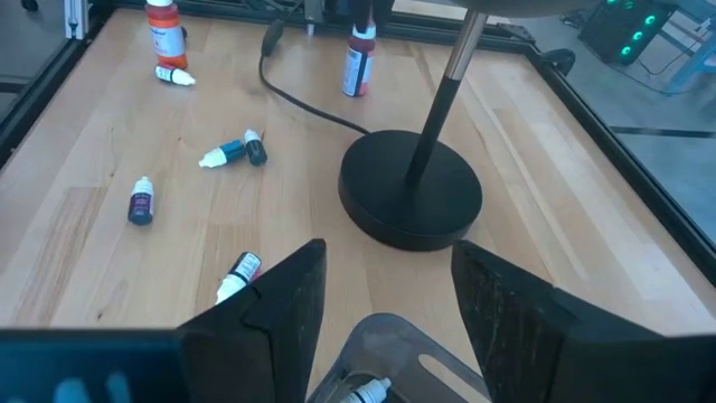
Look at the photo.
| fingertips → the red bottle located at (361, 43) | 39.5 cm |
